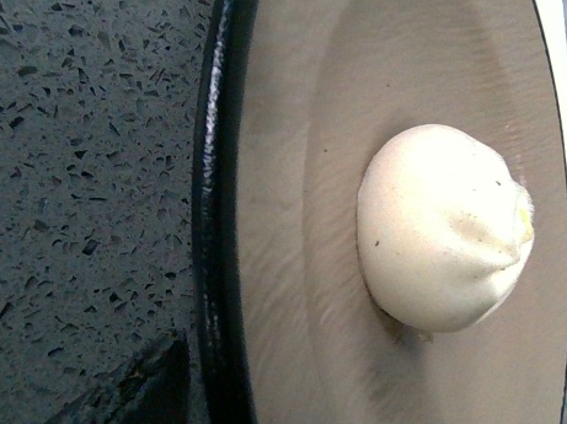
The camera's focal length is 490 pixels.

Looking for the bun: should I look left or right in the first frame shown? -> right
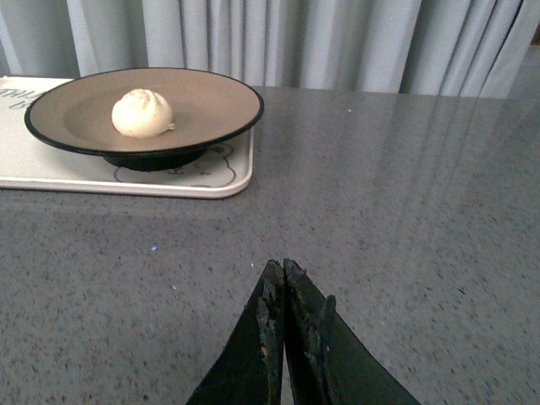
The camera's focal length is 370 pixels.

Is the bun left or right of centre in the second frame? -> left
